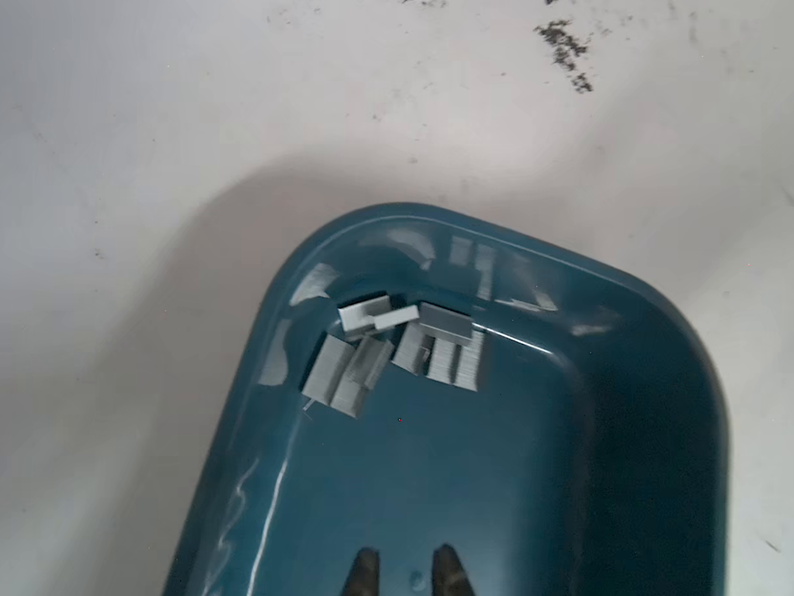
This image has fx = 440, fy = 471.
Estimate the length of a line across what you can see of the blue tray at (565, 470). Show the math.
Real size ≈ 16.6 cm
Edge pixels: (207, 460), (726, 460)
Size in pixels = 726 − 207 = 519 px
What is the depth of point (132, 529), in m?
0.169
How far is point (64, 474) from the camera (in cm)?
16.8
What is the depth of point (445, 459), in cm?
19.5
